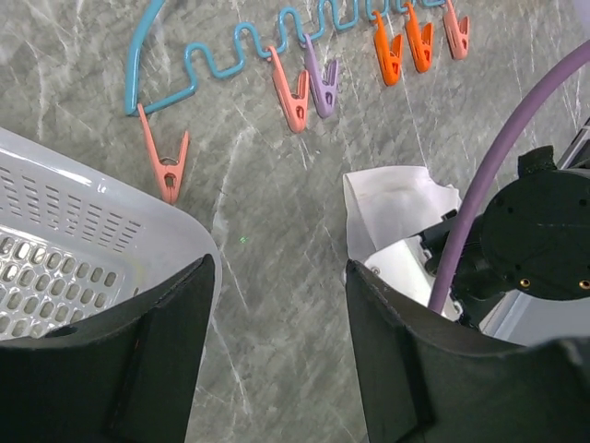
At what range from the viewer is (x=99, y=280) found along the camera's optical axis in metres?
0.256

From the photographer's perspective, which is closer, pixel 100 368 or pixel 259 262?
pixel 100 368

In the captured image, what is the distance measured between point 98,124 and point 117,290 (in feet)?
0.407

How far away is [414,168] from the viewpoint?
0.411m

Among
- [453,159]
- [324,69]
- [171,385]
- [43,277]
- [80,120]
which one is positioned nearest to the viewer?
[171,385]

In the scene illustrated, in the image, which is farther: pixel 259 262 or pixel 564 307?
pixel 564 307

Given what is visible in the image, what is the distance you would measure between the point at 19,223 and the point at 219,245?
13.8 cm

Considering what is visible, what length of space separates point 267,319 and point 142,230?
0.162 m

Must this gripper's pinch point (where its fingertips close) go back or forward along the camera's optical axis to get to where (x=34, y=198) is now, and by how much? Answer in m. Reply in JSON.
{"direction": "forward", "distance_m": 0.041}

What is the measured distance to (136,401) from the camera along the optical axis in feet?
0.254

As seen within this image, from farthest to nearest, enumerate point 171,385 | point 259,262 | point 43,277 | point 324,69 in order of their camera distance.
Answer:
point 324,69 > point 259,262 > point 43,277 > point 171,385

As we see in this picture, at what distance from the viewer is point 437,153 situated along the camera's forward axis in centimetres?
43.2

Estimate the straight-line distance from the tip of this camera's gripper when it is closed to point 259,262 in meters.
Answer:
0.175

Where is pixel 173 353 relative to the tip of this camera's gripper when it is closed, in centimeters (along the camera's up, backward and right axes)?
(-1.9, 4.9, -2.8)

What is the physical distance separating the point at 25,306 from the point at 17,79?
0.507 ft

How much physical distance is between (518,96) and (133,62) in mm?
514

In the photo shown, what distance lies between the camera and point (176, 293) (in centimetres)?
10.4

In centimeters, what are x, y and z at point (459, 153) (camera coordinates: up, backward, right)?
(8.8, -45.1, 20.8)

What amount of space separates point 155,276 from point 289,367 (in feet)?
0.511

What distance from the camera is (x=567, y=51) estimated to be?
0.587 meters

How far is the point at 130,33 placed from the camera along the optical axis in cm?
28.0

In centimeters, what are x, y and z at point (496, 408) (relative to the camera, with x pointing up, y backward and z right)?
(-2.3, -4.5, 2.5)

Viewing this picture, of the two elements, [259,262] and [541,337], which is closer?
[259,262]

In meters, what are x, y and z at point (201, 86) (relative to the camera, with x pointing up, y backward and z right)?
(0.116, -0.304, -0.078)

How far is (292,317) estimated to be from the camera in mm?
335

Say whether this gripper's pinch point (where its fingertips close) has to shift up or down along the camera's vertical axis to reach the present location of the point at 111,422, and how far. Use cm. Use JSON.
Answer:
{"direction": "down", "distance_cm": 2.1}

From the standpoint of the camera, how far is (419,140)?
420 millimetres
